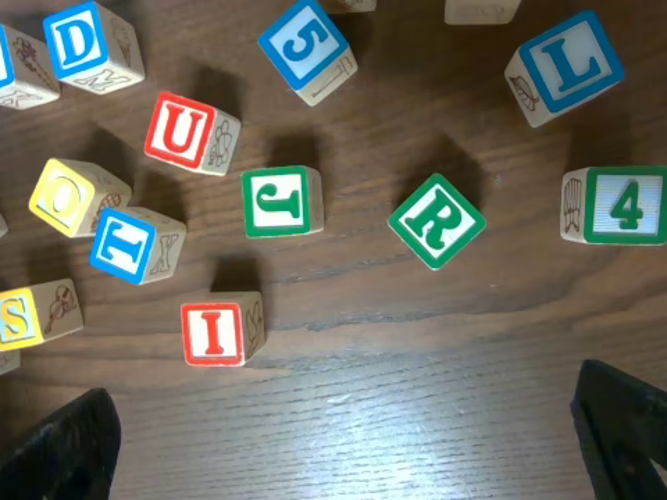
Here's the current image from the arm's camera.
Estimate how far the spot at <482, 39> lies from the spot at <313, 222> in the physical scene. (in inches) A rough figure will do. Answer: 5 inches
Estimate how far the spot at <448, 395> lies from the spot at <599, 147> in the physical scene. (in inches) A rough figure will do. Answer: 5 inches
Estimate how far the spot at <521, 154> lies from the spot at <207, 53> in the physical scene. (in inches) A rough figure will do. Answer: 6 inches
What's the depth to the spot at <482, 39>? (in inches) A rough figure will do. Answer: 8 inches
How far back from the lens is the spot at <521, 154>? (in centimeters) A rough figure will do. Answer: 21 centimeters
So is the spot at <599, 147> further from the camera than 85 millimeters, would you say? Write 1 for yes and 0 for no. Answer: 1
